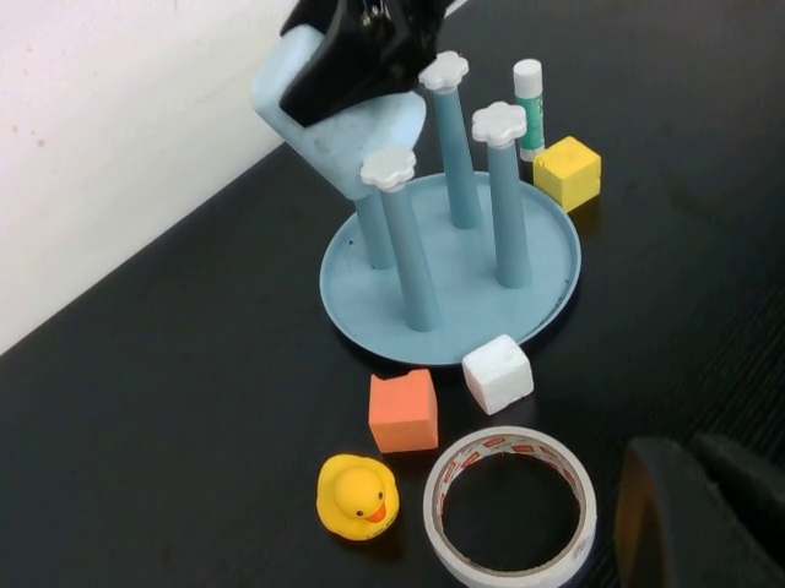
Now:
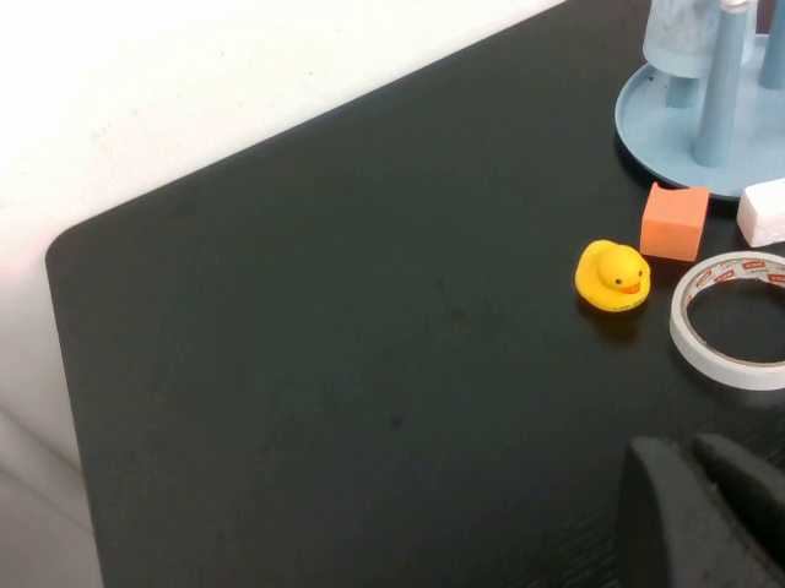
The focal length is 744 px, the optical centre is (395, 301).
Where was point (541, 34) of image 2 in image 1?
[229, 213]
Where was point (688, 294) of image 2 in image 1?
[439, 495]
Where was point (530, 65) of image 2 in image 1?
[223, 250]
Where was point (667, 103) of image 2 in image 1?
[371, 265]
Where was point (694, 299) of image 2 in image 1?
[447, 497]
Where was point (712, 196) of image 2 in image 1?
[435, 370]
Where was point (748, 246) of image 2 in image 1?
[485, 416]
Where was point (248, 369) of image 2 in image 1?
out of view
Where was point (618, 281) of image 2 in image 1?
[360, 512]
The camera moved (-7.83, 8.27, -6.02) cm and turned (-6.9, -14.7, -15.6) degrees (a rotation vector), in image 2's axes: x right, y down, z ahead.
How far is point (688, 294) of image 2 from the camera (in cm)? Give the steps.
In image 1: (439, 495)
Lens distortion: small
Without the rotation = (439, 495) rotated by (6.9, 14.7, 15.6) degrees = (588, 439)
Parallax in y = 439 - 294 = 145 px
Pixels from centre = 439 - 301 = 138 px
Depth = (focal length · move down - pixels from centre · move ahead) / parallax = (744 · 8.27 - 138 · (-6.02)) / 145 = (6152.88 - (-830.76)) / 145 = 6983.64 / 145 = 48.2 cm
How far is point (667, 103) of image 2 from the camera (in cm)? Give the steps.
In image 1: (371, 265)
Lens distortion: small
Without the rotation = (371, 265) rotated by (6.9, 14.7, 15.6) degrees = (587, 194)
Parallax in y = 194 - 103 = 91 px
Pixels from centre = 194 - 301 = -107 px
Depth = (focal length · move down - pixels from centre · move ahead) / parallax = (744 · 8.27 - (-107) · (-6.02)) / 91 = (6152.88 - 644.14) / 91 = 5508.74 / 91 = 60.5 cm
